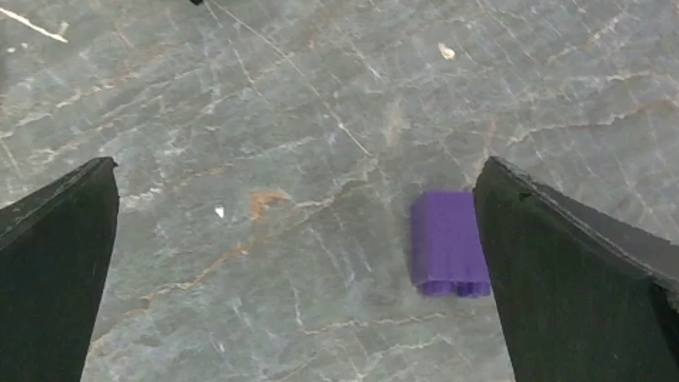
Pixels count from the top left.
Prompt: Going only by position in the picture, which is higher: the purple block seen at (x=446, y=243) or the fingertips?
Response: The fingertips.

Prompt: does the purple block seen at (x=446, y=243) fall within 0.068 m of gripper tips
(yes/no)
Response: No.

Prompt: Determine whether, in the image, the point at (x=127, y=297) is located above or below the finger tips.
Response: Below.

